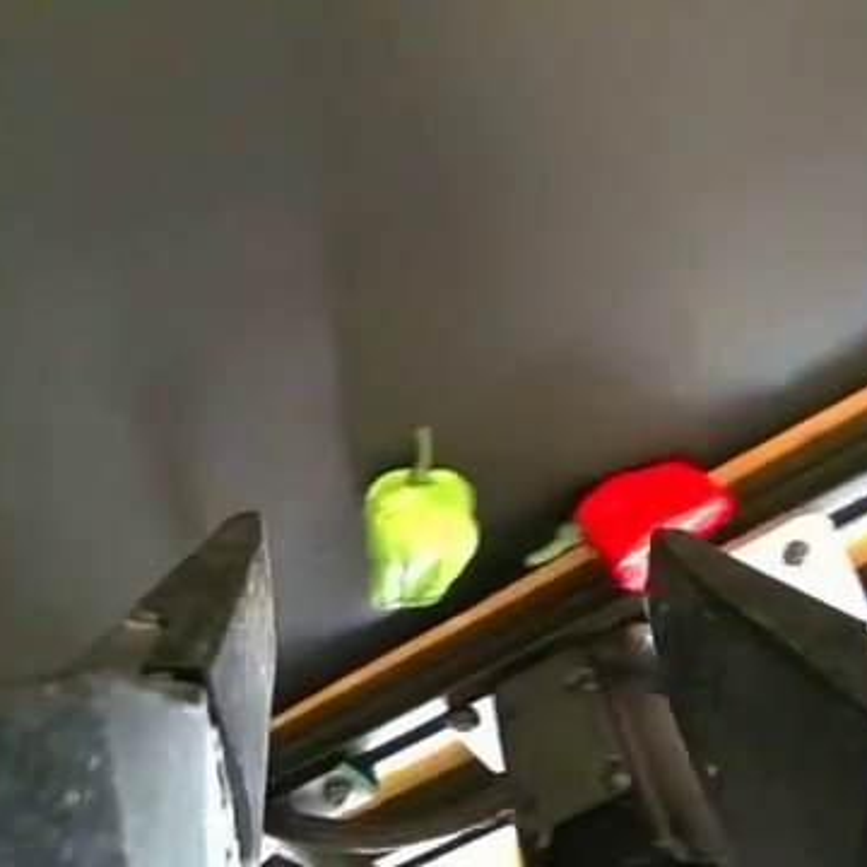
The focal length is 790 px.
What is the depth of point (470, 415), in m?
0.195
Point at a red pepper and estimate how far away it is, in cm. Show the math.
Location: (665, 494)
Opposite edges: (600, 556), (699, 472)
Size in the image = √((699 - 600)² + (556 - 472)²) = 130 px
Physical size ≈ 3.2 cm
Distance = focal length · physical size / size in the image = 790 · 3.2 / 130 = 19.4 cm
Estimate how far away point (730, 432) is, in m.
0.203
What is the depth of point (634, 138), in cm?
16.5
